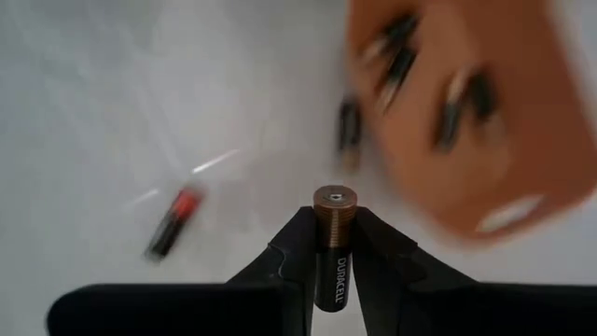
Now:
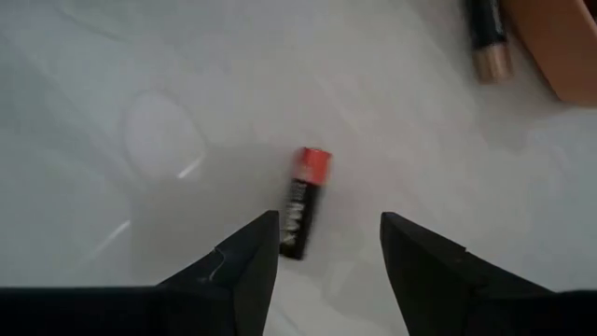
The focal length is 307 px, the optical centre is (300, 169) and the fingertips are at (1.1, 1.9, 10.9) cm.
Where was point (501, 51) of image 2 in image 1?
[350, 155]
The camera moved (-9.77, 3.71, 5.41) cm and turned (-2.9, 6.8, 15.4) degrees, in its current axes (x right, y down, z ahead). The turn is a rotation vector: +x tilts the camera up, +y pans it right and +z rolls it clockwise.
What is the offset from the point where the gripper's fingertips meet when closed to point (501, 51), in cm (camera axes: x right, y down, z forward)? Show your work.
In image 1: (350, 155)
Lens distortion: small
Without the rotation = (350, 155) rotated by (2.9, -6.8, -15.4) degrees = (306, 132)
Parallax in x = 306 − 501 = -195 px
Pixels from centre = 306 − 300 = 6 px
Depth = (focal length × move right − pixels from centre × move ahead) / parallax = (307 × (-9.77) − 6 × 5.41) / (-195) = (-2999.39 − 32.46) / (-195) = -3031.85 / (-195) = 15.5 cm
Right of the camera ≈ 10.3 cm
Down from the camera ≈ -6.0 cm
From the fingertips = (right, down, depth) − fingertips = (10.3, -6.0, 15.5) − (1.1, 1.9, 10.9) = (9.2, -7.9, 4.6) cm
Would closing now pinch that exact spot? no
